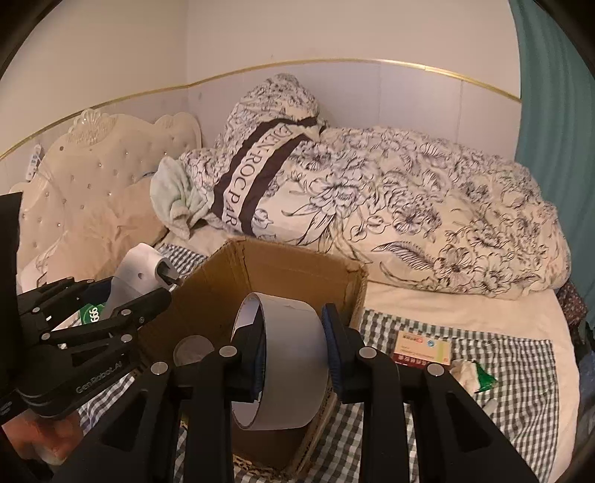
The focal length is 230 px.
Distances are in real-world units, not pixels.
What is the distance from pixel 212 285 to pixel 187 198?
0.431 m

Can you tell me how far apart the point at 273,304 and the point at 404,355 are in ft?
0.973

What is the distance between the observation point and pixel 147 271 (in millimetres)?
145

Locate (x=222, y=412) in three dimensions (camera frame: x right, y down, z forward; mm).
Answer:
(-20, 44, 48)

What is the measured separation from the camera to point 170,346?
0.265m

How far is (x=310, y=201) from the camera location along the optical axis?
46.0cm

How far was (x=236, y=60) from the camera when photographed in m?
1.015

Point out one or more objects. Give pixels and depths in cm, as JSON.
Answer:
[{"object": "floral duvet", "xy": [409, 208], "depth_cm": 42.8}, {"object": "green wrapper", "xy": [472, 375], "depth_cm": 21.8}, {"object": "red-and-white medicine box", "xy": [422, 346], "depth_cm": 31.4}]

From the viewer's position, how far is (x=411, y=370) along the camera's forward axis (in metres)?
0.067

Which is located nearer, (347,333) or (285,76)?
(347,333)

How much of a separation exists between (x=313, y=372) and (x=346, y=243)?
0.372 meters

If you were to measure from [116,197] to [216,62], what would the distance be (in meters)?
1.156

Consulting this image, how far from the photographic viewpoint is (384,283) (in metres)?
0.469

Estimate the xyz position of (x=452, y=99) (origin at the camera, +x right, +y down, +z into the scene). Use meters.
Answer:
(0.698, -0.678, 0.688)

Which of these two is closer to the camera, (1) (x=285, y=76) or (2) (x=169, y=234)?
(2) (x=169, y=234)

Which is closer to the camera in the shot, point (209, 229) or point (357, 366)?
point (357, 366)

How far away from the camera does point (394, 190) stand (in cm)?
45.5

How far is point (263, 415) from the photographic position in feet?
0.271
